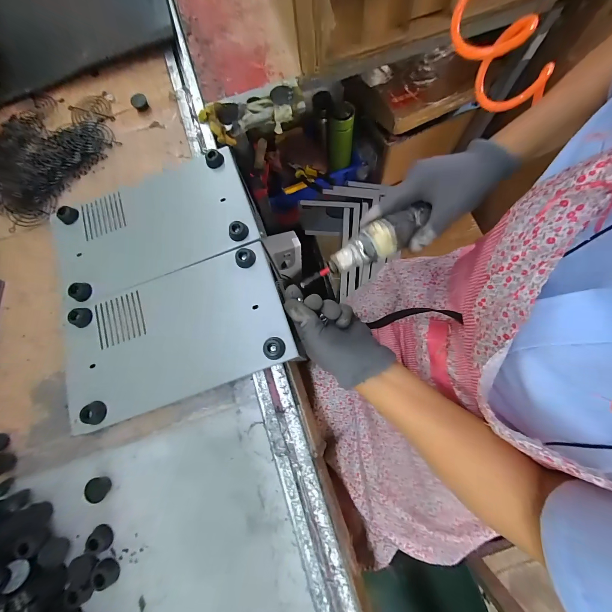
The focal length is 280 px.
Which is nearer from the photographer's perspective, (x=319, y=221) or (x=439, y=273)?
(x=439, y=273)

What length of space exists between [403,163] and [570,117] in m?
0.527

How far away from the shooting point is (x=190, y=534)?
0.958ft

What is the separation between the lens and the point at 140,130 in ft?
1.412

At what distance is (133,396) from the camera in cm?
31.7

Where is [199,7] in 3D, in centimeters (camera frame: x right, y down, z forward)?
(-18.5, -52.2, 48.2)

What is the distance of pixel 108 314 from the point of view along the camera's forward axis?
0.347 meters

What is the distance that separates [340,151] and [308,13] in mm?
406

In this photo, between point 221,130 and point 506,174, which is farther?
point 221,130

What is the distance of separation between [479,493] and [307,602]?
0.665 feet

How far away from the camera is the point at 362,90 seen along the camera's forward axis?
652 mm

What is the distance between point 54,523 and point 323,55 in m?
0.686

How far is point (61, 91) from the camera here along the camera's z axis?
0.450 meters

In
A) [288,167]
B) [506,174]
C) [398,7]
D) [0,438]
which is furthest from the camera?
[288,167]

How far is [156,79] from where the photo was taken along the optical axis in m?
0.440

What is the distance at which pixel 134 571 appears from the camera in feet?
0.952

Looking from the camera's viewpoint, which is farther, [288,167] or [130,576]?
[288,167]

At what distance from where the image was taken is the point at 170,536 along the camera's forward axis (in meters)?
0.295

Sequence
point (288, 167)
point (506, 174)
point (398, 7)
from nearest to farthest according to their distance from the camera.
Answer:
point (506, 174), point (398, 7), point (288, 167)

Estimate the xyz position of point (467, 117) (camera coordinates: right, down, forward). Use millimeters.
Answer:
(404, -471, 689)

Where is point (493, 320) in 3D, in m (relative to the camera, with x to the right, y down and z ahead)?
(0.131, 0.010, 0.193)

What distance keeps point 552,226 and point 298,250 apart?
1.753 ft

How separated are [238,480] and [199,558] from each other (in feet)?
0.263
